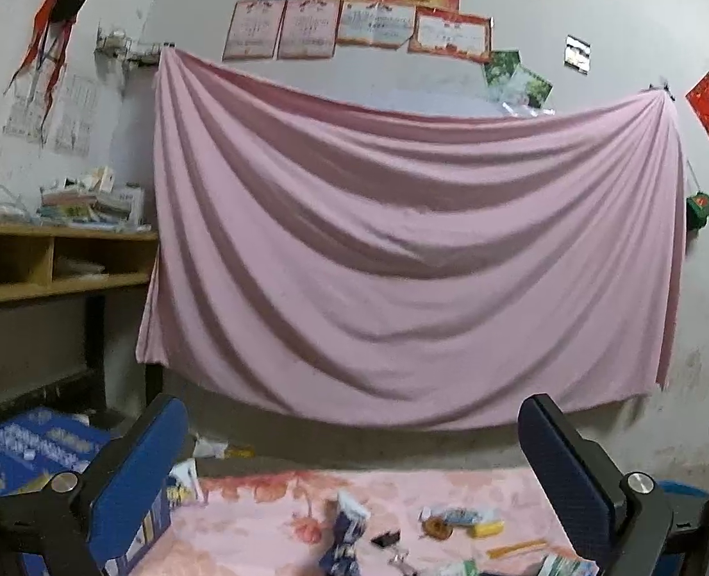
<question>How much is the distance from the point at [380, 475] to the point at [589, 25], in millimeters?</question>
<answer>1663 millimetres</answer>
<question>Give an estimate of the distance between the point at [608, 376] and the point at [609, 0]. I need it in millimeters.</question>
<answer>1523 millimetres</answer>
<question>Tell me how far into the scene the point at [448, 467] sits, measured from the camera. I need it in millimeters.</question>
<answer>1249 millimetres</answer>
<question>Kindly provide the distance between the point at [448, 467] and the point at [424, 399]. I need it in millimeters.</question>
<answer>343 millimetres</answer>
